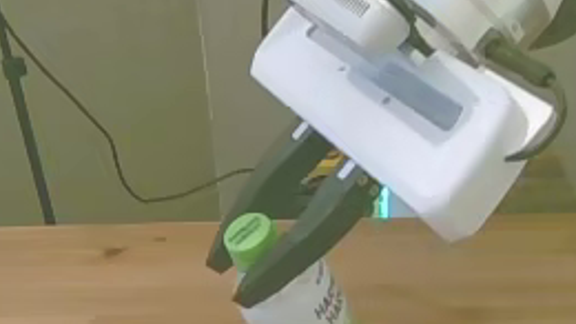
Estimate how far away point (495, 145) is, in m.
0.413
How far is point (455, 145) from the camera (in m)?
0.421
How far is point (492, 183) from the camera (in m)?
0.423
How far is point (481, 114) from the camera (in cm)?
41.9
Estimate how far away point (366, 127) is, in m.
0.463
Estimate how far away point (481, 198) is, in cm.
42.4
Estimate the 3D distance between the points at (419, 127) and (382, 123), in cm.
2.5
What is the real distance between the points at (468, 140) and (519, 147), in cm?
2.5
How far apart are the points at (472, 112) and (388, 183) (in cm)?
5.4
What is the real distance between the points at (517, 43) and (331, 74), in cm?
10.6
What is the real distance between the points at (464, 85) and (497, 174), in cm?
4.9
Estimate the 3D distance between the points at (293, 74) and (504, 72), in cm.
13.5
